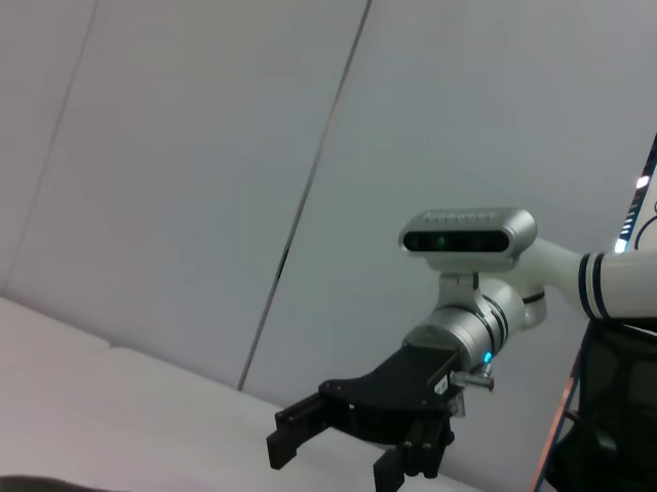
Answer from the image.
[INFO] point (132, 261) z distance from camera (m): 0.91
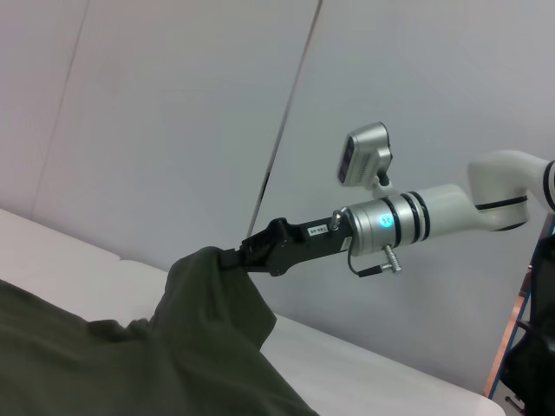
[INFO] point (368, 234) z distance from camera (m): 0.55
